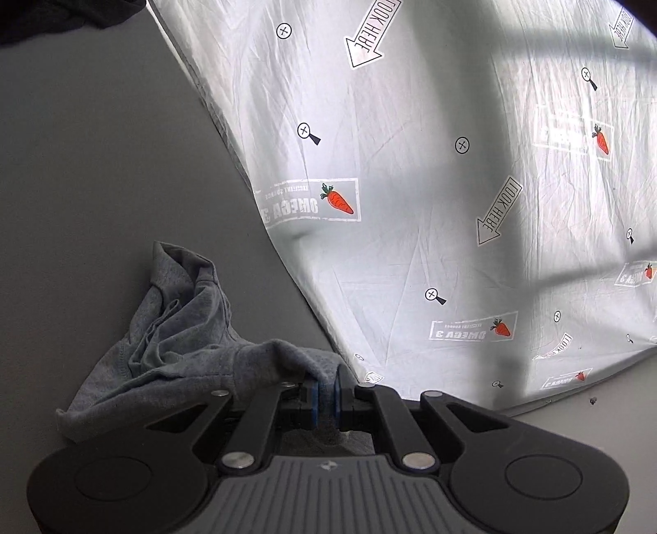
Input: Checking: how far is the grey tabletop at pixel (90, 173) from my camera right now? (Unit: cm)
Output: 22.1
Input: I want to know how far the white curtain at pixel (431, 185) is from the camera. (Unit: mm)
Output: 484
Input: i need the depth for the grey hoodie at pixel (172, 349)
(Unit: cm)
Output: 22.3
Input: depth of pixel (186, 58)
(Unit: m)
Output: 0.377
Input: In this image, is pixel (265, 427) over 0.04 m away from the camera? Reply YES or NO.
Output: YES
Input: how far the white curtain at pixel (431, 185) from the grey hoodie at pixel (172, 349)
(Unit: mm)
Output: 465
